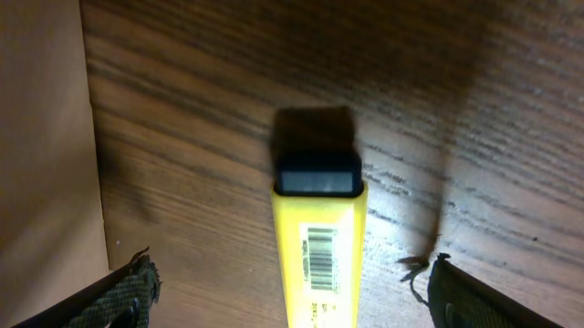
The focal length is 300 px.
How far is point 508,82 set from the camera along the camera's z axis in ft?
0.222

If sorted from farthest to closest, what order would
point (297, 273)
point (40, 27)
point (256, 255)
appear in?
point (256, 255)
point (297, 273)
point (40, 27)

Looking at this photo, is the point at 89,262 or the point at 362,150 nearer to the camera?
the point at 362,150

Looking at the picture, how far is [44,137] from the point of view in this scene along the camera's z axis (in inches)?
2.74

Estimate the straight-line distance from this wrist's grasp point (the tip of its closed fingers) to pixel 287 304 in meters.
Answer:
0.014

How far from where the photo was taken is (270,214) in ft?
0.319

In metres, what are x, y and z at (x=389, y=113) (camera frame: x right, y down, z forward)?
(0.025, -0.013, 0.075)

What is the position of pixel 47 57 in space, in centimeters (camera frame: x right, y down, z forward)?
(-5.3, -2.3, 6.5)

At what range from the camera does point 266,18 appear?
0.066 meters

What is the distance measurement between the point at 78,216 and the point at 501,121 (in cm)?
12.2

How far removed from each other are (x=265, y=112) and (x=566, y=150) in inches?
3.06

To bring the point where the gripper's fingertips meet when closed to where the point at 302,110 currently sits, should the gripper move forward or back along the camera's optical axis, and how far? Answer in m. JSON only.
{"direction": "back", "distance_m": 0.018}

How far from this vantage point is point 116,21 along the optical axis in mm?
69

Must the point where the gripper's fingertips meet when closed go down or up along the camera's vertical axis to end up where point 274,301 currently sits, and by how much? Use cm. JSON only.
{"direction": "down", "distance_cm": 2.3}

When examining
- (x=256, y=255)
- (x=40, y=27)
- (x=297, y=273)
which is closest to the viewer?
(x=40, y=27)

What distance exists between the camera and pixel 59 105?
71mm

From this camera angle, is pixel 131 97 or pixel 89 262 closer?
pixel 131 97

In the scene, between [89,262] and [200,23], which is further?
[89,262]

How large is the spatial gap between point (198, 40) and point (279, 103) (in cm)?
2.4

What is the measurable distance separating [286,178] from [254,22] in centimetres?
3.7

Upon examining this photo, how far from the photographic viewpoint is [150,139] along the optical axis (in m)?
0.087

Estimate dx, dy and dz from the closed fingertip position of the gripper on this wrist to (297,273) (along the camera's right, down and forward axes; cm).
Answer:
(0.3, -0.2, -0.6)

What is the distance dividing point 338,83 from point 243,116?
0.087ft

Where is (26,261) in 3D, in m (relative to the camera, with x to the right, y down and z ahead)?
(-0.067, 0.025, 0.075)

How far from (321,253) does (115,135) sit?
2.73 inches

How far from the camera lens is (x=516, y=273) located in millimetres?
100

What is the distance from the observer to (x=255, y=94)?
7.6 cm
